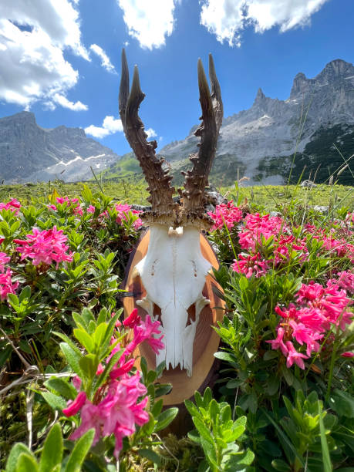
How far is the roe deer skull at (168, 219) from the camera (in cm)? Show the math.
Edges: (123, 50), (190, 374)
True span ≈ 39.1 cm
Apparent span = √((190 − 123)² + (374 − 50)²) = 331 px
Focal length ≈ 270 px
Distance = focal length × true span / apparent span = 270 × 39.1 / 331 = 31.9 cm
